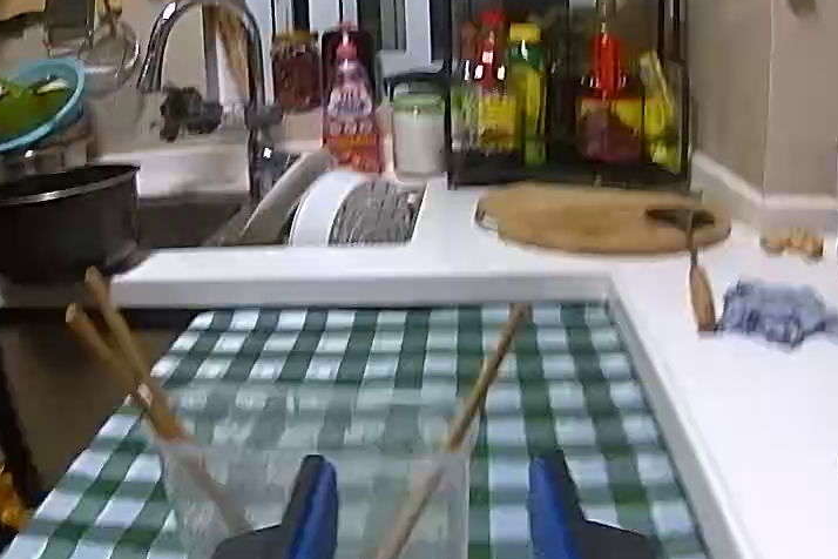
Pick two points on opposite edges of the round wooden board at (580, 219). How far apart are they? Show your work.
Actual span: about 34.4 cm
Opposite edges: (476, 213), (731, 229)
Span in the image = sqrt((731 - 476)^2 + (229 - 213)^2) = 256 px
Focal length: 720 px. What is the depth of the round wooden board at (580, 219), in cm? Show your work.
Distance from the camera = focal length * actual span / span in the image = 720 * 34.4 / 256 = 96.8 cm
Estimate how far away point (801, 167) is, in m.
0.84
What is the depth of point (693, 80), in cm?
110.4
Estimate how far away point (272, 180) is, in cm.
121.5
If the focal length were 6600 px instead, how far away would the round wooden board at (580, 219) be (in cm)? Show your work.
Distance from the camera = focal length * actual span / span in the image = 6600 * 34.4 / 256 = 886.9 cm
